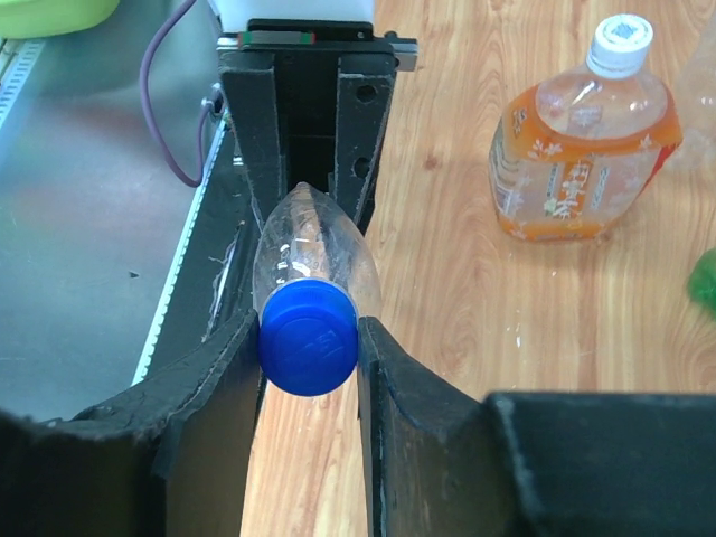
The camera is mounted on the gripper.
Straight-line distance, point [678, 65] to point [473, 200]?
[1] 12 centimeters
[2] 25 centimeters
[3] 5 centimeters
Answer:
2
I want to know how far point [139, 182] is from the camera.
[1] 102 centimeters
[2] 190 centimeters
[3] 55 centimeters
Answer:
3
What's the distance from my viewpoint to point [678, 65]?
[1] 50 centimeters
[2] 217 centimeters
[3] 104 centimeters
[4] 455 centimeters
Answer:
1
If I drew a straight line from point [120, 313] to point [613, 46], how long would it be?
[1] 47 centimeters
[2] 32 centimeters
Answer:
1
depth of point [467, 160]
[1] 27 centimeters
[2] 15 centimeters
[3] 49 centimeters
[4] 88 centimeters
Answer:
3
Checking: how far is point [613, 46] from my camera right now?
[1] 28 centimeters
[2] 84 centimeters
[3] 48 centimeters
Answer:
1
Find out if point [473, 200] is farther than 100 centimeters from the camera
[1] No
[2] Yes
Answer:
1
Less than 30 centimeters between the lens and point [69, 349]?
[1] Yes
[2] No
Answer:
2
